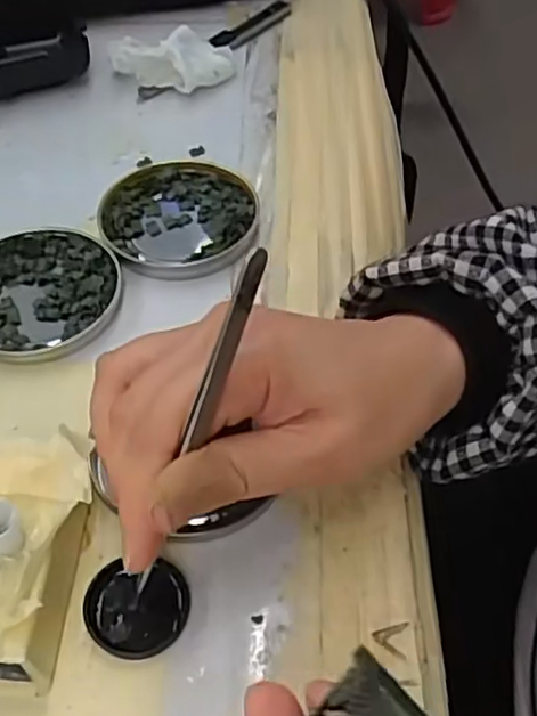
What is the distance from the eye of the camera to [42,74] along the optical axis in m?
0.462

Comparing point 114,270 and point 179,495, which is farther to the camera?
point 114,270

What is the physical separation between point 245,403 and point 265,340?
0.067 feet

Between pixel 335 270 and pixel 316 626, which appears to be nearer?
pixel 316 626

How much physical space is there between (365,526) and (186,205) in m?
0.199

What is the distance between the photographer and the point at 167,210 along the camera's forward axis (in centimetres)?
38.9

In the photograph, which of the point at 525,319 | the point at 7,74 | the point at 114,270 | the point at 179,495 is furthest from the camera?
the point at 7,74

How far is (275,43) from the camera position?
497 millimetres

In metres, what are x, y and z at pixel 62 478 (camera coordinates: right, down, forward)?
(-0.071, 0.042, 0.252)

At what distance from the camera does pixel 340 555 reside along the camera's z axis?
271 mm

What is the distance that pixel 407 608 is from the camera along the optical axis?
25.7 centimetres

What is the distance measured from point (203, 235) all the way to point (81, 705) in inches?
8.87

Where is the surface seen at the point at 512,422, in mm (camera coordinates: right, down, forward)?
(86, 23, 266)

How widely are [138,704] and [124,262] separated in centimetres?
20.3

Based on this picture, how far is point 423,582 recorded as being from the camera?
26.4 cm

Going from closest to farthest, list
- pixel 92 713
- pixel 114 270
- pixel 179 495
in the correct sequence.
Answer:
pixel 179 495
pixel 92 713
pixel 114 270

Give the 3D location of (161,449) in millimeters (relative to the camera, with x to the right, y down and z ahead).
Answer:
(-32, 28, 221)

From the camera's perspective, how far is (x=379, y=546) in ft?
0.891

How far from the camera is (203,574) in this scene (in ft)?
0.866

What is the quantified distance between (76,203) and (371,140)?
0.177 metres

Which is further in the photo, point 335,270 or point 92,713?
point 335,270

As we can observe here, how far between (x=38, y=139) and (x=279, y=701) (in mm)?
355

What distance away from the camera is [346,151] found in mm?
421
